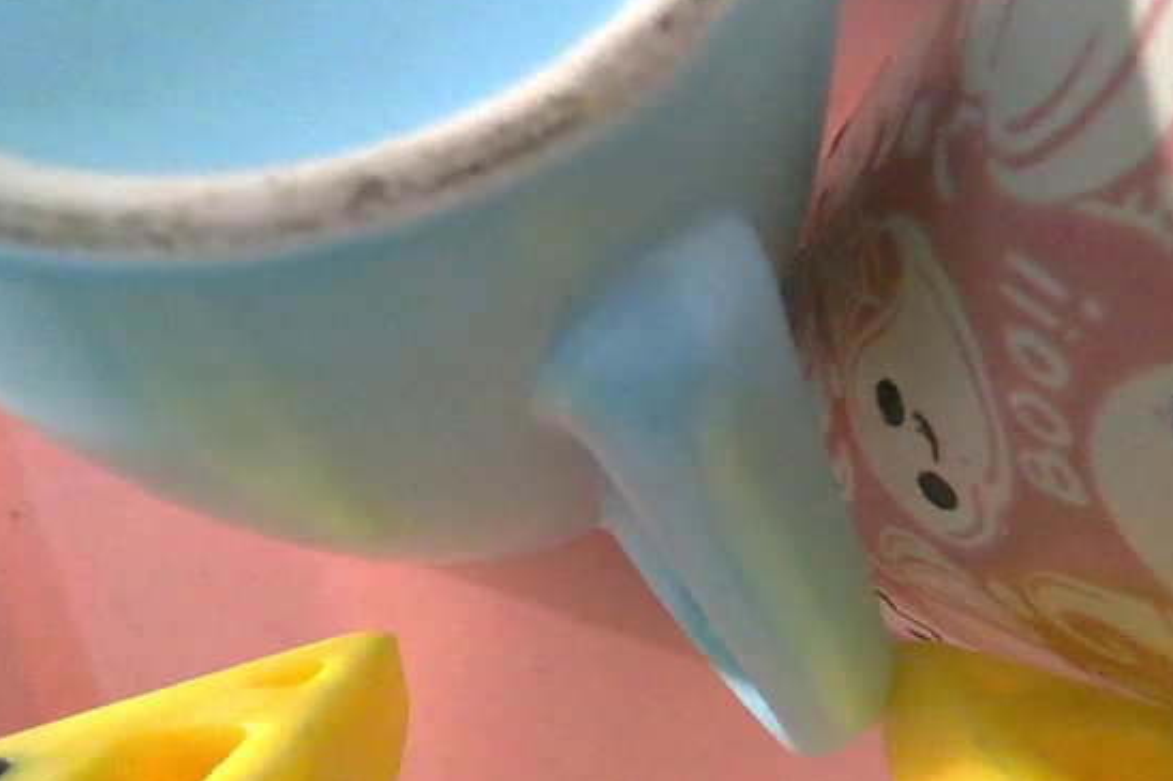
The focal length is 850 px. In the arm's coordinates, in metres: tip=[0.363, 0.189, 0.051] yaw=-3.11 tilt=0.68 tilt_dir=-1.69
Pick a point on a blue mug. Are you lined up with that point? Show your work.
Blue mug: pixel (386, 155)
Where the gripper would land if lowered vertically: (618, 647)
Error right in the image ≈ -0.020 m
Error up in the image ≈ 0.034 m
Image right, in the arm's axes = (cos(yaw), sin(yaw)) = (cos(-3.11), sin(-3.11)) = (-1.000, -0.032)
Image up, in the arm's axes = (-sin(yaw), cos(yaw)) = (0.032, -1.000)
Move = error right * image right + error up * image up = -0.020 * (-1.000, -0.032) + 0.034 * (0.032, -1.000) = (0.021, -0.033) m
Goal = tip + move = (0.363, 0.189) + (0.021, -0.033) = (0.384, 0.156) m
Distance to move = sqrt(0.021^2 + (-0.033)^2) = 0.039 m
Lined up (within 0.02 m)? 0.039 >= 0.02, so no
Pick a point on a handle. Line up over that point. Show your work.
Handle: pixel (675, 379)
Where the gripper would land if lowered vertically: (618, 647)
Error right in the image ≈ -0.004 m
Error up in the image ≈ 0.024 m
Image right, in the arm's axes = (cos(yaw), sin(yaw)) = (cos(-3.11), sin(-3.11)) = (-1.000, -0.032)
Image up, in the arm's axes = (-sin(yaw), cos(yaw)) = (0.032, -1.000)
Move = error right * image right + error up * image up = -0.004 * (-1.000, -0.032) + 0.024 * (0.032, -1.000) = (0.005, -0.024) m
Goal = tip + move = (0.363, 0.189) + (0.005, -0.024) = (0.368, 0.165) m
Distance to move = sqrt(0.005^2 + (-0.024)^2) = 0.025 m
Lined up already (within 0.02 m)? 0.025 >= 0.02, so no
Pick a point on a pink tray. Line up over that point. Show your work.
Pink tray: pixel (576, 732)
Where the gripper would land if lowered vertically: (618, 647)
Error right in the image ≈ -0.006 m
Error up in the image ≈ -0.012 m
Image right, in the arm's axes = (cos(yaw), sin(yaw)) = (cos(-3.11), sin(-3.11)) = (-1.000, -0.032)
Image up, in the arm's axes = (-sin(yaw), cos(yaw)) = (0.032, -1.000)
Move = error right * image right + error up * image up = -0.006 * (-1.000, -0.032) + (-0.012) * (0.032, -1.000) = (0.006, 0.012) m
Goal = tip + move = (0.363, 0.189) + (0.006, 0.012) = (0.369, 0.201) m
Distance to move = sqrt(0.006^2 + 0.012^2) = 0.013 m
Lined up already (within 0.02 m)? 0.013 < 0.02, so yes
